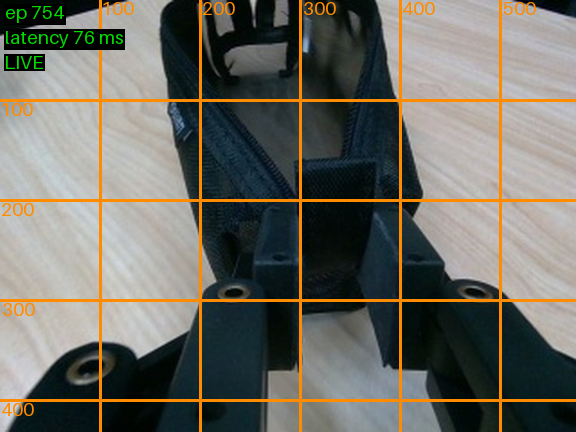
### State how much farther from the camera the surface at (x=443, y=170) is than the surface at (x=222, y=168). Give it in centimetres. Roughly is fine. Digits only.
11

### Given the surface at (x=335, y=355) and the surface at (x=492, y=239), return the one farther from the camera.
surface at (x=492, y=239)

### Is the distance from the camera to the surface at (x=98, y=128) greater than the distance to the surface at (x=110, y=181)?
Yes

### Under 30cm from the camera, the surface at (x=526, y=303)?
Yes

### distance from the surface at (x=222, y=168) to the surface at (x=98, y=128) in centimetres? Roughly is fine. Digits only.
18

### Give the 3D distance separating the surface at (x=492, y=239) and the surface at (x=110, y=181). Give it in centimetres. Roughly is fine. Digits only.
20

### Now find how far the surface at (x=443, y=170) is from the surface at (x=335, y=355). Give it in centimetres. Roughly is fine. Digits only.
12

